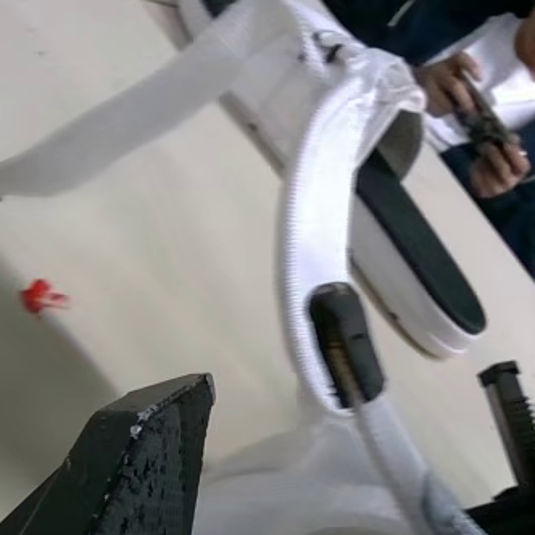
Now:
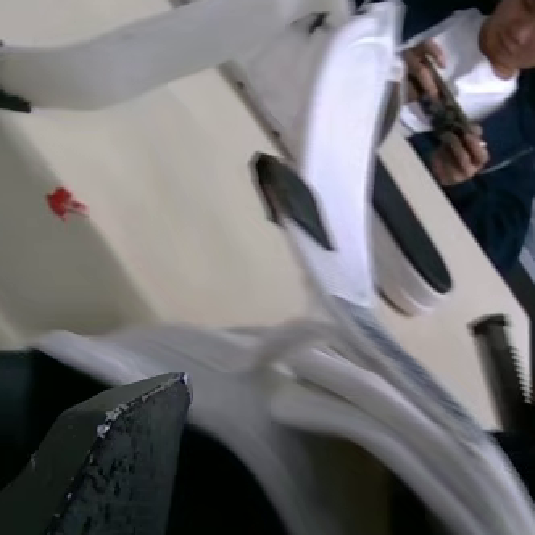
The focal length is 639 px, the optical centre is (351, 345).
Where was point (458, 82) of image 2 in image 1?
[494, 92]
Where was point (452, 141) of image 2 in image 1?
[490, 152]
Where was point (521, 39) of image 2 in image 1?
out of view
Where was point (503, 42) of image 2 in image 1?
out of view
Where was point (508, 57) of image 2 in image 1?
out of view
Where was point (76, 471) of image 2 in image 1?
on the gripper
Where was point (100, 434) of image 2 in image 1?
on the gripper
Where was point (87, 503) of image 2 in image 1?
on the gripper
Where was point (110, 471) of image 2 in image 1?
on the gripper
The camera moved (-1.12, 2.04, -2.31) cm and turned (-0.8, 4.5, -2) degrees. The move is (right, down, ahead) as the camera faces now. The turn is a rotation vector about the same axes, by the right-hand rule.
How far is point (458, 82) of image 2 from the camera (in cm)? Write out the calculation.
Same point in image 1: (494, 92)
Lens distortion: small
Without the rotation = (494, 92) rotated by (0.8, -4.5, 2) degrees = (452, 90)
Shift in y = 90 - 82 = 8 px, too small to triangulate
Depth by eye ≈ 112.8 cm
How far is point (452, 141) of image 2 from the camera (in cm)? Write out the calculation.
Same point in image 1: (490, 152)
Lens distortion: small
Without the rotation = (490, 152) rotated by (0.8, -4.5, 2) degrees = (445, 149)
Shift in y = 149 - 141 = 8 px, too small to triangulate
Depth by eye ≈ 95.8 cm
